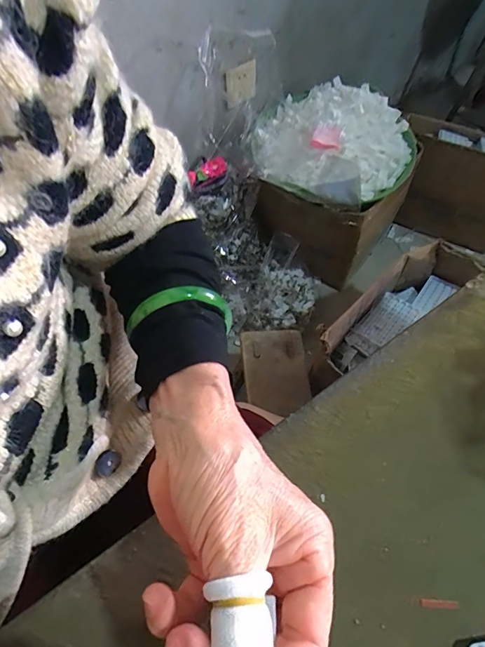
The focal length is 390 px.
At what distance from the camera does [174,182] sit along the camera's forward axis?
288mm

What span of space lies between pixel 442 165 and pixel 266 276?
53.7 centimetres

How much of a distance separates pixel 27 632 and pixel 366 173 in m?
0.934

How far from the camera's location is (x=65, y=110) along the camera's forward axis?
0.602 ft

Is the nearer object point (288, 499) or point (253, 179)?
point (288, 499)

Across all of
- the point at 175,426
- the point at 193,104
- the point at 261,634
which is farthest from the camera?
the point at 193,104

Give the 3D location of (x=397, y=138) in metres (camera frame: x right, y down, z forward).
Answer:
(0.365, -0.436, 0.930)

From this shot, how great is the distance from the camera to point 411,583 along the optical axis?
0.239 m

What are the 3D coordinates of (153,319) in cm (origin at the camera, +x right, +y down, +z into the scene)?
(-5.7, -0.2, 25.5)

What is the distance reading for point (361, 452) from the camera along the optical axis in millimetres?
272

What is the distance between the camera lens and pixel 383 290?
864 mm

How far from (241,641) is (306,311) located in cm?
94.1

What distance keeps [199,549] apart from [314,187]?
82.7 cm

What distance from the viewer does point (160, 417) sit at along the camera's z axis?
21.5 cm

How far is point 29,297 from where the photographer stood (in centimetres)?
18.9

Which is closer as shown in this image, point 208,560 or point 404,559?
point 208,560

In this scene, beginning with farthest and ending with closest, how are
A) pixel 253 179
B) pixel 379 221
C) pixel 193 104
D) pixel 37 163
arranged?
pixel 379 221 > pixel 253 179 > pixel 193 104 > pixel 37 163

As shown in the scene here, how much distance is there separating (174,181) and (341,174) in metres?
0.638

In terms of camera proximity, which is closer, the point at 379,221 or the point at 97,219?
the point at 97,219

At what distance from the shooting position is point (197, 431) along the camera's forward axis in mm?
190

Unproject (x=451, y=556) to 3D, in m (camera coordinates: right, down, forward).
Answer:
(0.131, 0.145, 0.246)

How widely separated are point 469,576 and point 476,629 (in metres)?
0.026

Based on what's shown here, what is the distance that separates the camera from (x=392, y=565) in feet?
0.797
